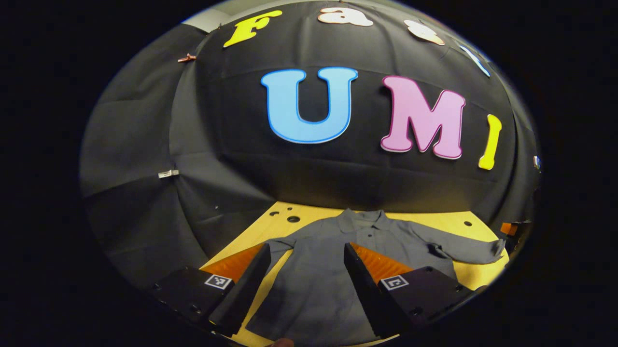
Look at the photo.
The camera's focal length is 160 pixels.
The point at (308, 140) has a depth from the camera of 49.0 centimetres.
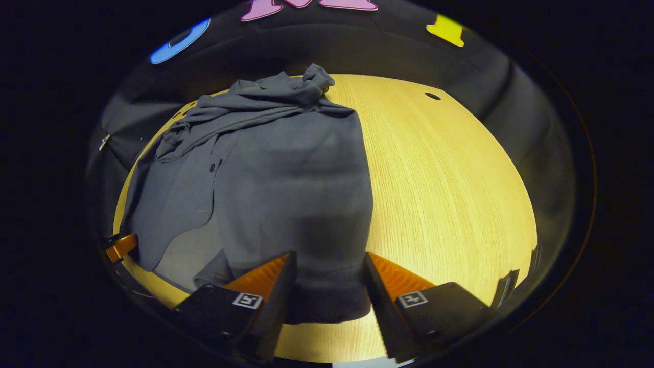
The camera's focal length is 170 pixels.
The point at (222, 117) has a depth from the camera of 27.2 centimetres.
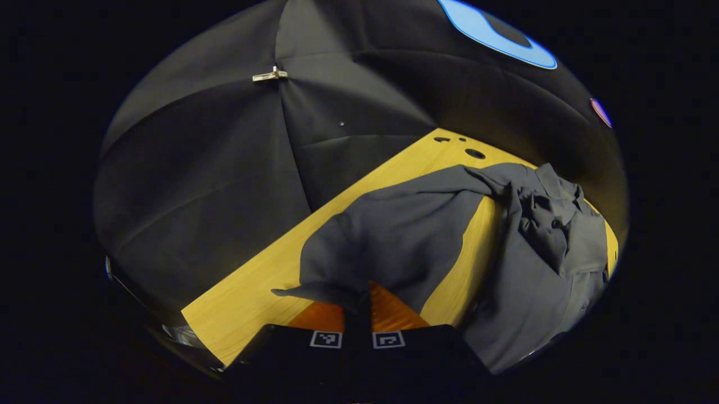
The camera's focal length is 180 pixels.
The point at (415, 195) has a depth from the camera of 21.3 centimetres.
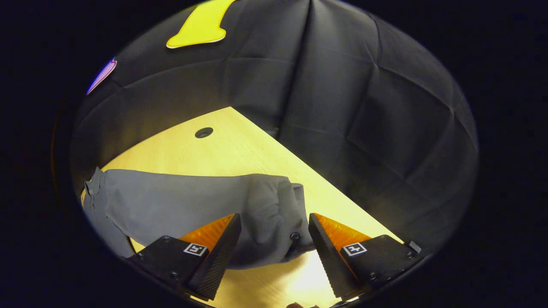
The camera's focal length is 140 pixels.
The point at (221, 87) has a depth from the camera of 38.1 centimetres.
